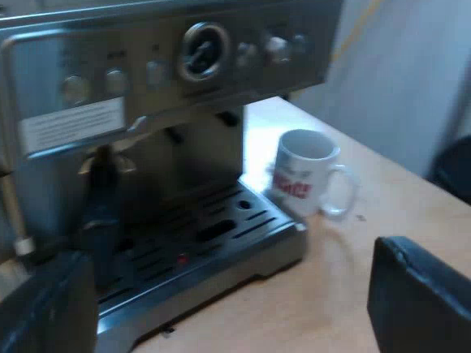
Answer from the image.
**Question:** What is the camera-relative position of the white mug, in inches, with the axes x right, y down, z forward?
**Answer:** [5.4, -1.1, 26.6]

